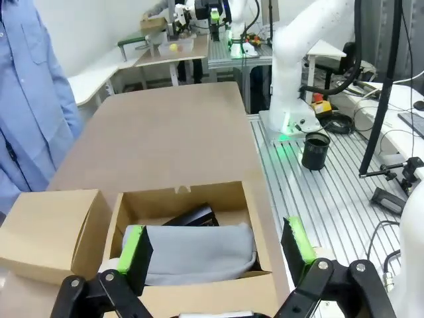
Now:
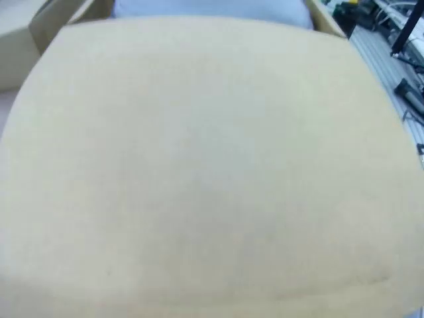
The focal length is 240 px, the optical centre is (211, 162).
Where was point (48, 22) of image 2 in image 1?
[81, 257]
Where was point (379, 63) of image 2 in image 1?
[355, 175]
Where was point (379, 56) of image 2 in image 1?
[355, 166]
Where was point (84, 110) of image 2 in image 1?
out of view
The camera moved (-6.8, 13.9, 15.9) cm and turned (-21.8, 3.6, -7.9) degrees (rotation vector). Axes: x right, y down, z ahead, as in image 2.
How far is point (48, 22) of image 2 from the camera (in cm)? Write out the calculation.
Same point in image 1: (81, 257)
Lens distortion: too large to triangulate
Estimated depth ≈ 17.8 cm
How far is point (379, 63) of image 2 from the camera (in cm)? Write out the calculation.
Same point in image 1: (355, 175)
Lens distortion: too large to triangulate
Estimated depth ≈ 57.5 cm
